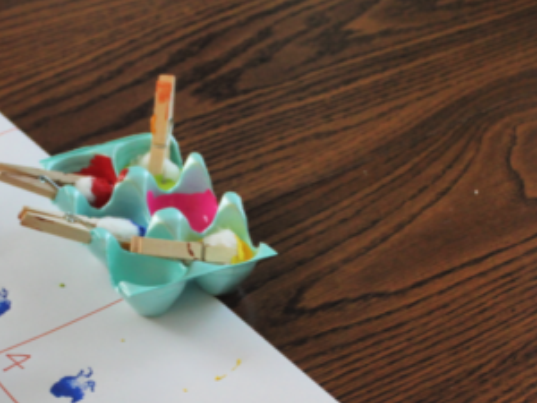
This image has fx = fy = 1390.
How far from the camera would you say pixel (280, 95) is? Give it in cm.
Maybe 97.0 centimetres.
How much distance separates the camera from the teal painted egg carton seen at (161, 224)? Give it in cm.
Approximately 81.4 centimetres.
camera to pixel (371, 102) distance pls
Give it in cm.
It's 96.2 centimetres away.
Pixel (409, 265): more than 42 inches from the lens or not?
No
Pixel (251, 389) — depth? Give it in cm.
Approximately 77.6 centimetres.
